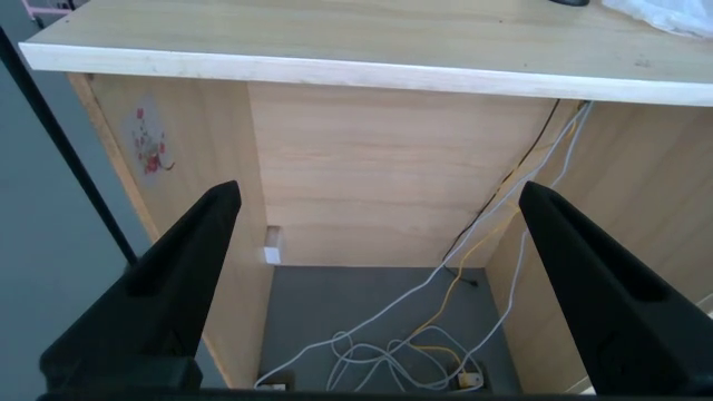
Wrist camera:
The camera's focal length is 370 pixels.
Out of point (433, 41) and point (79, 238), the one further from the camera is point (79, 238).
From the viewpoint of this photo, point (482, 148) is 0.931m away.
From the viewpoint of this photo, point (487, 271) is 1.282m away.
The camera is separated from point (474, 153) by 0.938m.
